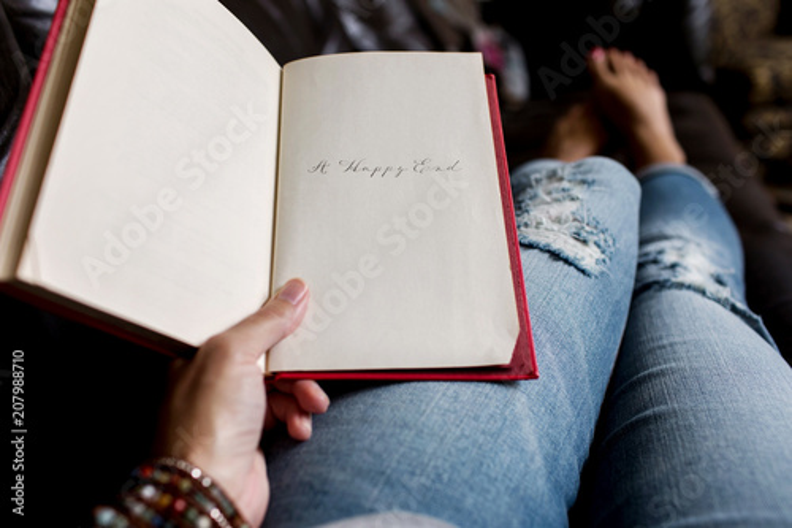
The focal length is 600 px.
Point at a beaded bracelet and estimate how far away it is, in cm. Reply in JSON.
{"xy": [170, 500], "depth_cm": 28.6}
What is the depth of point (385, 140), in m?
0.401
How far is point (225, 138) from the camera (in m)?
0.366
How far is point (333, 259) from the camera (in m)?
0.370
